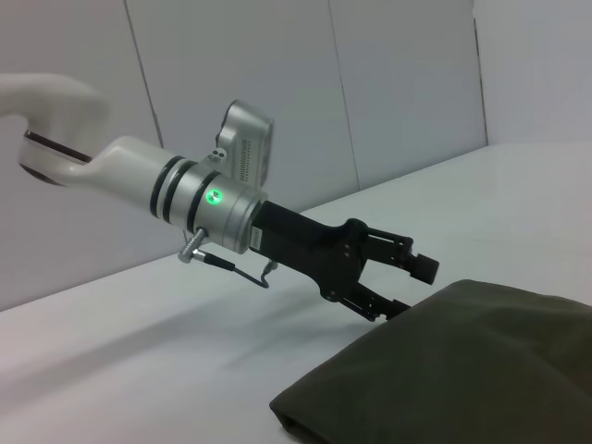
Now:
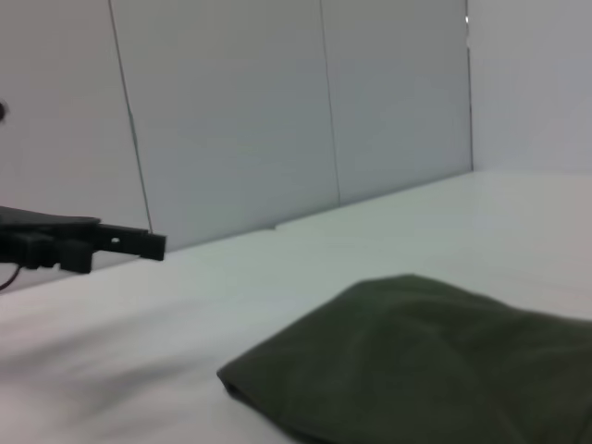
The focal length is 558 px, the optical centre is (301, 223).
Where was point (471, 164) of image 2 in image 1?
[485, 138]
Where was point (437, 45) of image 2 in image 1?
[443, 24]
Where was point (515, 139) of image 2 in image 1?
[527, 110]
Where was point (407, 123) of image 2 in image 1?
[419, 103]
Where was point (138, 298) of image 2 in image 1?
[178, 289]
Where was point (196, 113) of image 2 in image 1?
[216, 111]
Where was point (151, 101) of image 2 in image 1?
[173, 103]
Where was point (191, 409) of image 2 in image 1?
[244, 382]
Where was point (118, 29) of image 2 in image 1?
[138, 36]
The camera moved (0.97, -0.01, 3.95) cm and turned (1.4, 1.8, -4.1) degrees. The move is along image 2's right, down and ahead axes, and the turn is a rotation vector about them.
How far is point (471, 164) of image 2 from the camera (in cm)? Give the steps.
Match in image 1: (485, 138)
Lens distortion: small
With the camera's turn undone = (485, 138) rotated by (-1.4, -1.8, 4.1) degrees = (470, 165)
Parallax in x = 470 - 471 = -1 px, too small to triangulate
Estimated depth ~ 130.7 cm
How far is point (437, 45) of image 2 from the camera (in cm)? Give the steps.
Match in image 1: (443, 24)
Lens distortion: small
With the camera's turn undone = (443, 24) rotated by (-1.4, -1.8, 4.1) degrees = (437, 51)
Parallax in y = 51 - 45 = 6 px, too small to triangulate
Estimated depth ~ 118.8 cm
